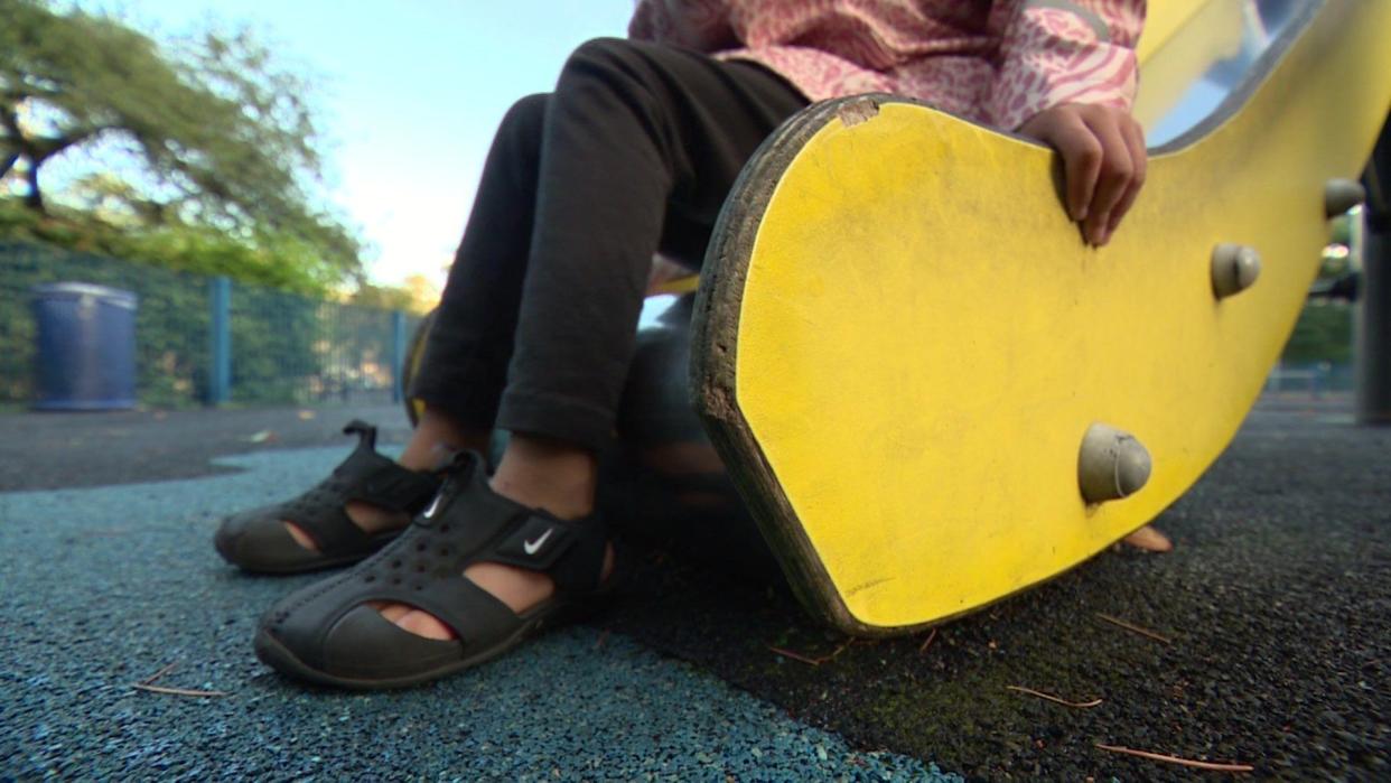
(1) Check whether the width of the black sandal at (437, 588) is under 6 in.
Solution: Yes.
